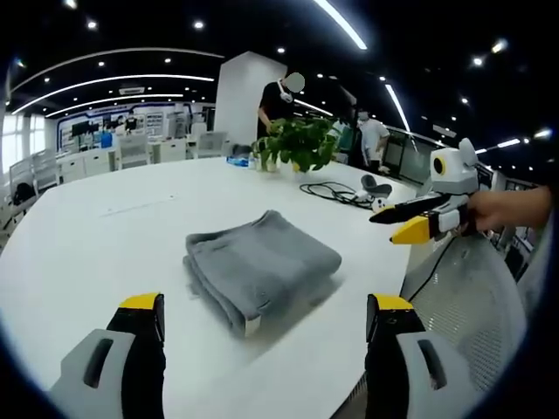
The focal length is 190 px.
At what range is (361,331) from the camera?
7.42 inches

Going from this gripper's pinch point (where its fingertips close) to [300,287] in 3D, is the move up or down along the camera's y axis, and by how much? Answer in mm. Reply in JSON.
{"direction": "down", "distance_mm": 38}

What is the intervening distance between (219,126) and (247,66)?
4.672ft

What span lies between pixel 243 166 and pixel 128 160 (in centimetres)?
213.6

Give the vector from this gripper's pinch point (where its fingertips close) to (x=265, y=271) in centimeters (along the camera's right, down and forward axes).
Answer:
(-0.7, 2.0, 9.2)

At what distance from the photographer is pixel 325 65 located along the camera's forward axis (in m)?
2.890

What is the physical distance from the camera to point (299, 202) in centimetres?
58.8

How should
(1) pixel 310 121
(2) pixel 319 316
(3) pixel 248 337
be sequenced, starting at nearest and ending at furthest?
1. (3) pixel 248 337
2. (2) pixel 319 316
3. (1) pixel 310 121

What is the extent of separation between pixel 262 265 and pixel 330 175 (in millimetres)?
970

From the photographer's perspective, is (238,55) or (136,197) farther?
(238,55)

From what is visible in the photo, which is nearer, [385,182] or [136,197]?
[136,197]

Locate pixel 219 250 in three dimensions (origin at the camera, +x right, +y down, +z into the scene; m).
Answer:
(-0.078, 0.055, 0.258)

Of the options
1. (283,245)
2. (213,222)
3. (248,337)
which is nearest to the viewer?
(248,337)

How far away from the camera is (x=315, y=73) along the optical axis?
10.781ft

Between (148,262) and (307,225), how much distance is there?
35.6 centimetres

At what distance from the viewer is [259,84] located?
294.2 cm

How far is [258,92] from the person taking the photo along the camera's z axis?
2.990 metres

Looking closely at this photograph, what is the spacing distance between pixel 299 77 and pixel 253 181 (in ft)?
4.624

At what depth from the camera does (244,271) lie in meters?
0.217

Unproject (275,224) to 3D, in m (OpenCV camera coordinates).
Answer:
(0.003, 0.022, 0.324)

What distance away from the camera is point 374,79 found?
9.411 feet

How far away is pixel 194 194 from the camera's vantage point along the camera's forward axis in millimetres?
543

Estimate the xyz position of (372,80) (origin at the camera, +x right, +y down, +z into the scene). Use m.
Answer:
(2.220, -2.956, 2.926)

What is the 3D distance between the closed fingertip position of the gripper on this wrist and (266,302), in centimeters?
6.0

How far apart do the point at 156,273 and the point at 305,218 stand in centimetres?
37.1

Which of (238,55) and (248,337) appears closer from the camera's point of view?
(248,337)

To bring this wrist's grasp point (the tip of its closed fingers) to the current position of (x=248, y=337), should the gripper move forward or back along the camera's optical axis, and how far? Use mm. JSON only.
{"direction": "forward", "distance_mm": 51}
